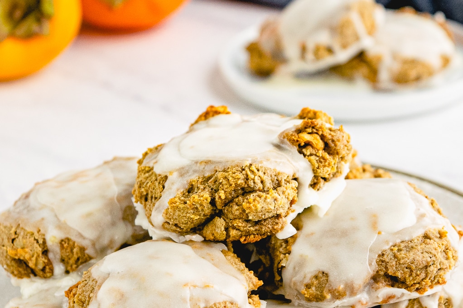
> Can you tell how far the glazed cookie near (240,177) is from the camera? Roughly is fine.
It's about 24 centimeters away.
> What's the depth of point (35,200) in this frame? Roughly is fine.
I'd say 27 centimeters.
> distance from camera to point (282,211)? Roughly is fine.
Roughly 24 centimeters from the viewpoint.
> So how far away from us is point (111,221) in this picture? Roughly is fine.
Roughly 26 centimeters from the viewpoint.
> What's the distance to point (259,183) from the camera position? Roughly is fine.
I'd say 23 centimeters.
